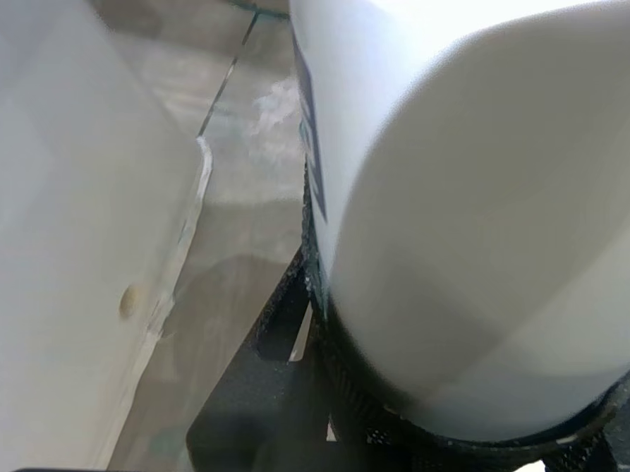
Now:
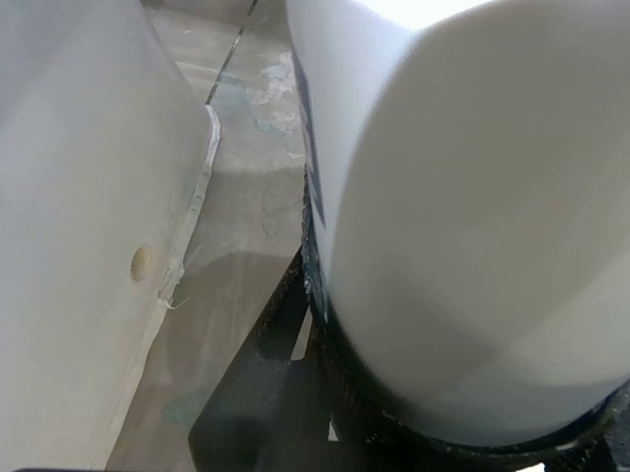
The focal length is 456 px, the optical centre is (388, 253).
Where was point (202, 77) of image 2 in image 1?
[195, 108]
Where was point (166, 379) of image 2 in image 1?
[154, 410]
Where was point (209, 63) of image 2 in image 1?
[202, 93]
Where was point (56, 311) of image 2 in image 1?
[45, 358]
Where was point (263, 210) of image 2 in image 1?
[252, 242]
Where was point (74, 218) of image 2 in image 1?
[63, 269]
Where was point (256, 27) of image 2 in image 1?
[249, 57]
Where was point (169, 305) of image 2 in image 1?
[159, 336]
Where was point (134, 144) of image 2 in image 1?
[123, 190]
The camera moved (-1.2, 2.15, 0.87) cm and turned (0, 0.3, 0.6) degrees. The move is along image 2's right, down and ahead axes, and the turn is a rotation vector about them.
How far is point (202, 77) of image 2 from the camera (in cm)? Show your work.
Match in image 1: (195, 108)
Lens distortion: small
Without the rotation = (195, 108) rotated by (0, -0.3, -0.6) degrees = (191, 110)
Shift in y = 110 - 77 = 33 px
Pixels from centre = 110 - 253 = -143 px
Depth = (focal length × move down - pixels from centre × move ahead) / shift = (456 × 2.15 - (-143) × 0.87) / 33 = (980.4 - (-124.41)) / 33 = 1104.81 / 33 = 33.5 cm
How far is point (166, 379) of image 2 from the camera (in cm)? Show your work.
Match in image 1: (154, 410)
Lens distortion: small
Without the rotation = (154, 410) rotated by (0, -0.3, -0.6) degrees = (153, 413)
Shift in y = 413 - 379 = 34 px
Pixels from centre = 413 - 253 = 160 px
Depth = (focal length × move down - pixels from centre × move ahead) / shift = (456 × 2.15 - 160 × 0.87) / 34 = (980.4 - 139.2) / 34 = 841.2 / 34 = 24.7 cm
